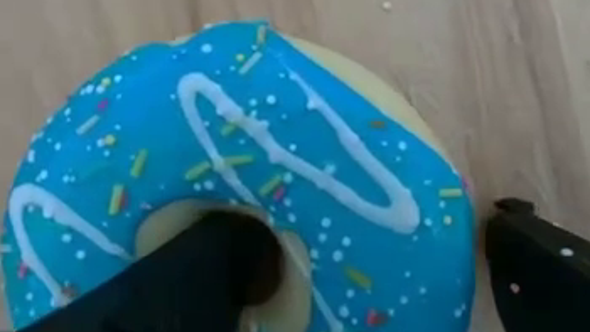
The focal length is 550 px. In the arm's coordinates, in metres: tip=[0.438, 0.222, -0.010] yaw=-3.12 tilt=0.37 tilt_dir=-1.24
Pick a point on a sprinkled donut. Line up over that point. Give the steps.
Sprinkled donut: pixel (353, 221)
Where the gripper would land: (367, 222)
Error right in the image: about -0.001 m
Error up in the image: about 0.006 m
Image right, in the arm's axes = (cos(yaw), sin(yaw)) = (cos(-3.12), sin(-3.12)) = (-1.000, -0.022)
Image up, in the arm's axes = (-sin(yaw), cos(yaw)) = (0.022, -1.000)
Move = error right * image right + error up * image up = -0.001 * (-1.000, -0.022) + 0.006 * (0.022, -1.000) = (0.001, -0.006) m
Goal = tip + move = (0.438, 0.222) + (0.001, -0.006) = (0.439, 0.216) m
Distance to move = sqrt(0.001^2 + (-0.006)^2) = 0.006 m
Lined up before the move (within 0.02 m)? 0.006 < 0.02, so yes
